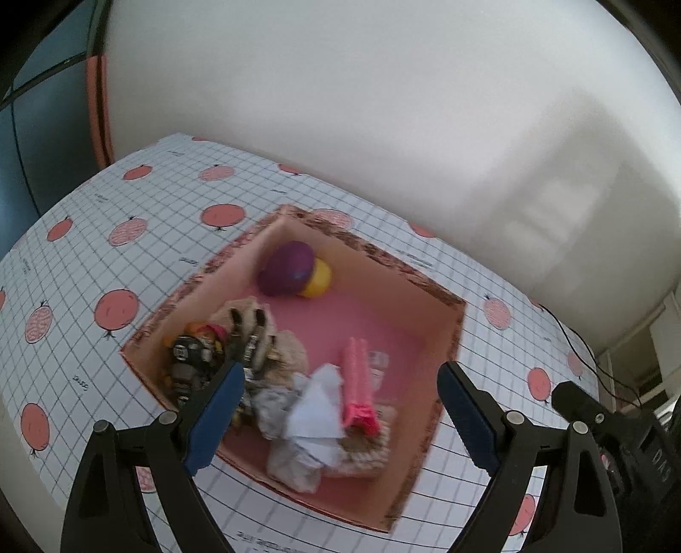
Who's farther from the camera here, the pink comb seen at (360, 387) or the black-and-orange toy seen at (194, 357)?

the pink comb

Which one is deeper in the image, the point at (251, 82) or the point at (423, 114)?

the point at (251, 82)

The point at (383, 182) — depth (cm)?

48cm

